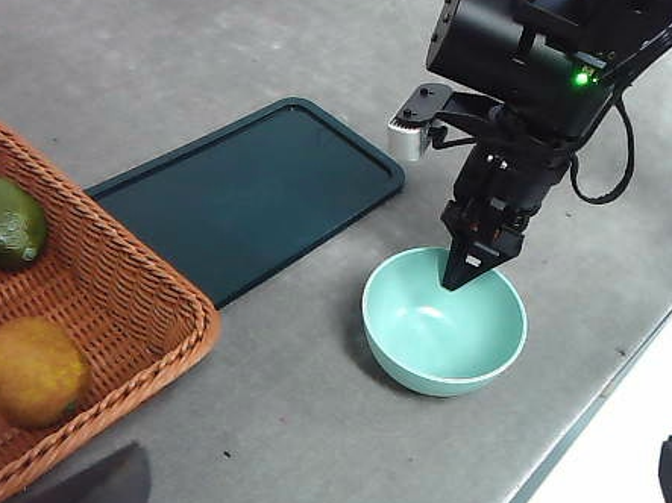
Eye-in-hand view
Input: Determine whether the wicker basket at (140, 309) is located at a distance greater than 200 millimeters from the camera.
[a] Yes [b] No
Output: a
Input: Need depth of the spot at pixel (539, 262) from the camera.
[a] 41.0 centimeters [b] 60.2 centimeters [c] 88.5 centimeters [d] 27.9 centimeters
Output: b
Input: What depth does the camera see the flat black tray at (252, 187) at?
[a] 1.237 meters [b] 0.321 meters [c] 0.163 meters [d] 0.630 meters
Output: d
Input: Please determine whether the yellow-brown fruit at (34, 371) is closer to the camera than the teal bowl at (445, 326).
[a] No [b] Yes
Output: b
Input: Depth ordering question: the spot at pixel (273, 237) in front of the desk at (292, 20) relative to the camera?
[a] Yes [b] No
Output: a
